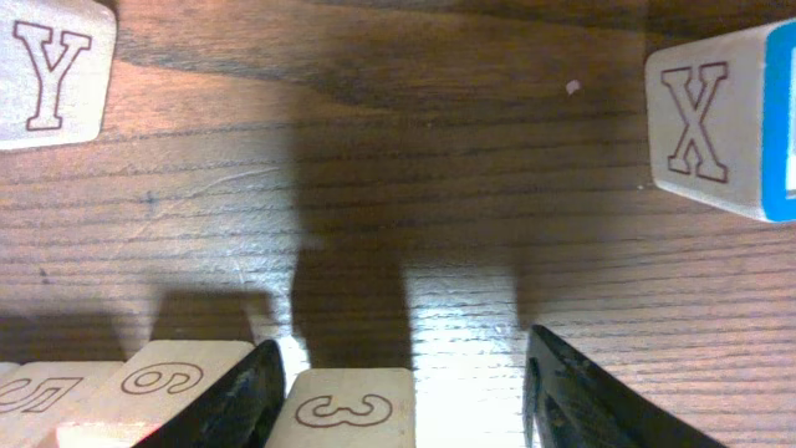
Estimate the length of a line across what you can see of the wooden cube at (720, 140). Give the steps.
True size ~ 2.8 cm
Endpoints: (720, 36), (720, 207)
Apparent size = 207 - 36 = 171 px
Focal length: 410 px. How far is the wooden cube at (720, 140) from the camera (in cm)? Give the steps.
Distance = focal length * true size / apparent size = 410 * 2.8 / 171 = 6.7 cm
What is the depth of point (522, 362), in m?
0.088
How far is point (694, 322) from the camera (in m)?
0.101
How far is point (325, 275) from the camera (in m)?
0.101
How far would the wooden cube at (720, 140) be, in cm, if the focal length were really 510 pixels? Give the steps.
Distance = focal length * true size / apparent size = 510 * 2.8 / 171 = 8.4 cm
